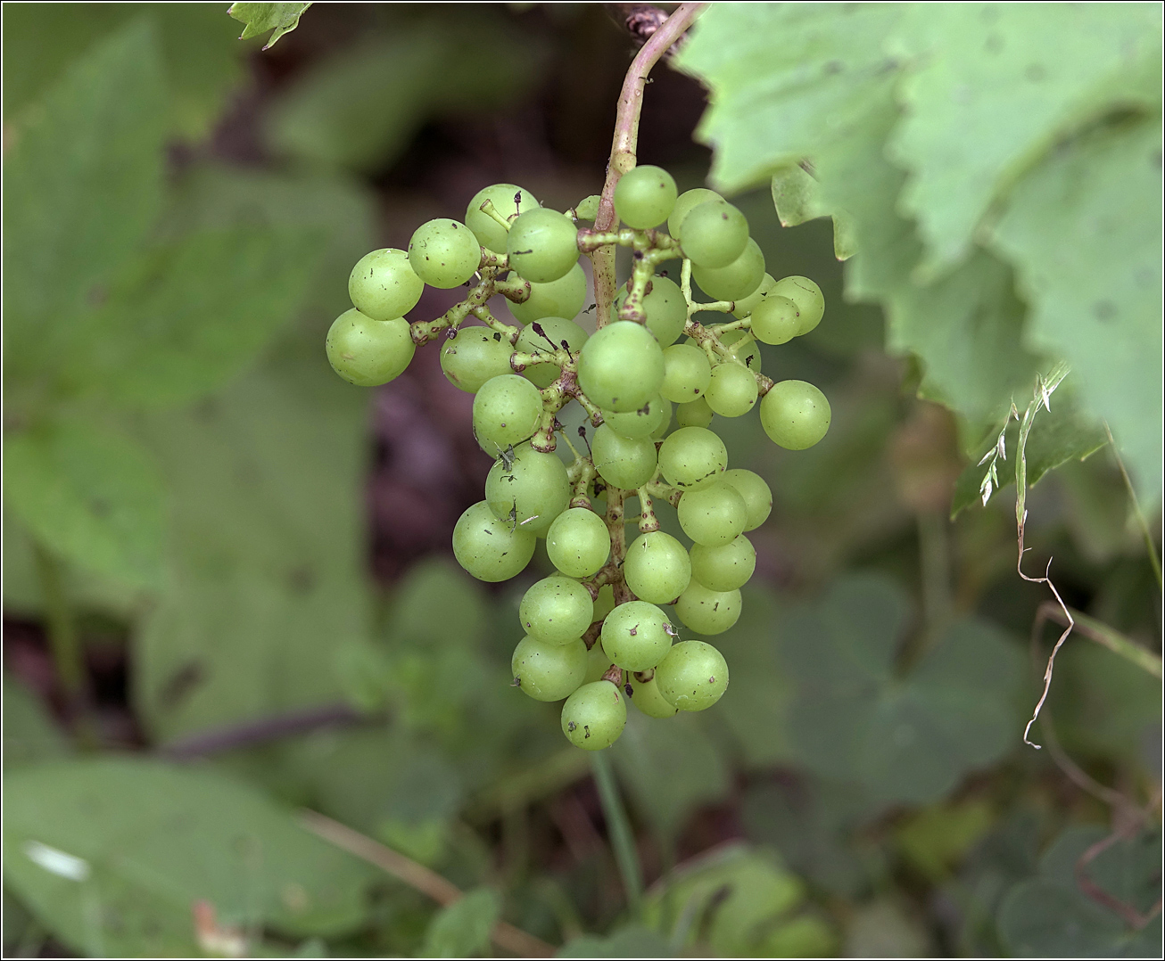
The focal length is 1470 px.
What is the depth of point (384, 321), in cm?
25.1
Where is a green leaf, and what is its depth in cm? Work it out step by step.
Position in the image: (464, 925)
Opposite edges: (422, 956), (499, 896)
Span in pixels = sqrt((499 - 422)**2 + (956 - 896)**2) = 98 px
Physical span ~ 2.3 cm
Depth = focal length * physical span / span in pixels = 1470 * 2.3 / 98 = 34.5 cm
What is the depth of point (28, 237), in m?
0.404
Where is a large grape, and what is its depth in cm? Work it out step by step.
Position in the image: (368, 349)
Opposite edges: (326, 342), (412, 353)
Span in pixels = sqrt((412 - 326)**2 + (353 - 342)**2) = 87 px
Physical span ~ 1.5 cm
Depth = focal length * physical span / span in pixels = 1470 * 1.5 / 87 = 25.3 cm
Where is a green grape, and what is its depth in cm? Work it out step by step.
Position in the image: (528, 488)
Opposite edges: (499, 458), (554, 521)
Span in pixels = sqrt((554 - 499)**2 + (521 - 458)**2) = 84 px
Physical span ~ 1.4 cm
Depth = focal length * physical span / span in pixels = 1470 * 1.4 / 84 = 24.5 cm
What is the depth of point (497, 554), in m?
0.251
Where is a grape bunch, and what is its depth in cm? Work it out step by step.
Position in the image: (625, 418)
Opposite edges: (524, 190), (663, 717)
Span in pixels = sqrt((663 - 524)**2 + (717 - 190)**2) = 545 px
Physical span ~ 9.1 cm
Depth = focal length * physical span / span in pixels = 1470 * 9.1 / 545 = 24.5 cm
